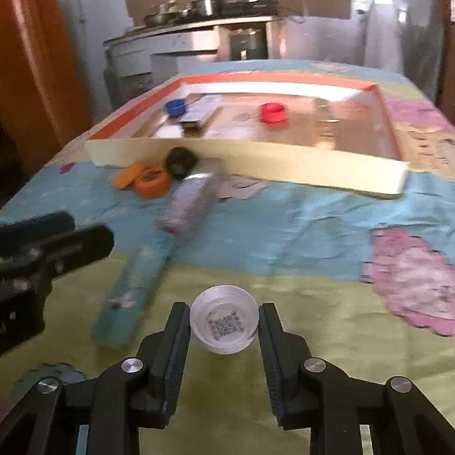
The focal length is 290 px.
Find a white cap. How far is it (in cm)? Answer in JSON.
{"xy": [225, 325], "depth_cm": 11.9}
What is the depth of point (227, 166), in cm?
22.7
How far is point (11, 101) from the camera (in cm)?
25.5
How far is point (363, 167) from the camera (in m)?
0.183
